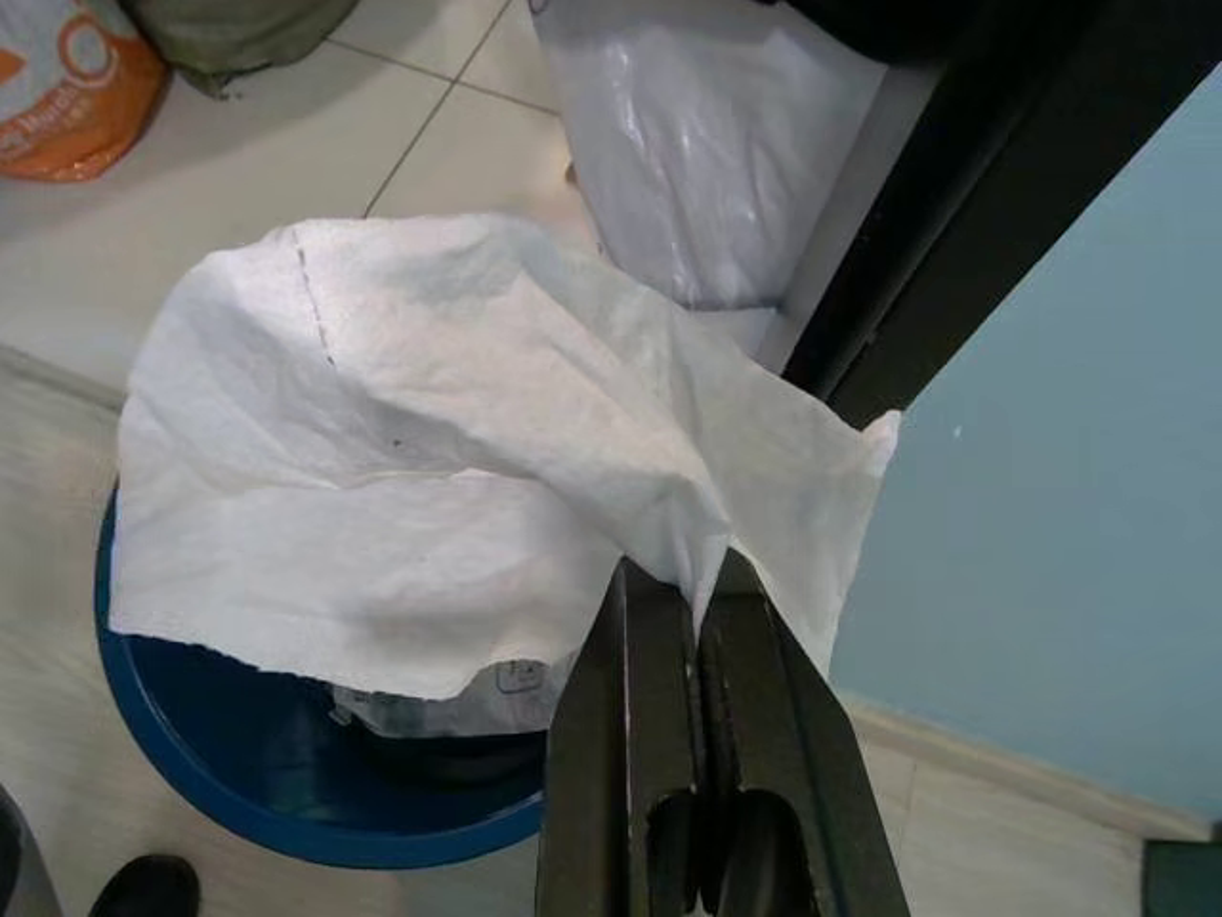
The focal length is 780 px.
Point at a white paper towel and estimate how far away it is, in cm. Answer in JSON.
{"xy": [294, 497], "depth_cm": 13.2}
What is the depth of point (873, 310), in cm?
22.8
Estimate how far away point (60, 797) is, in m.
0.591
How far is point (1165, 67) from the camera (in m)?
0.140
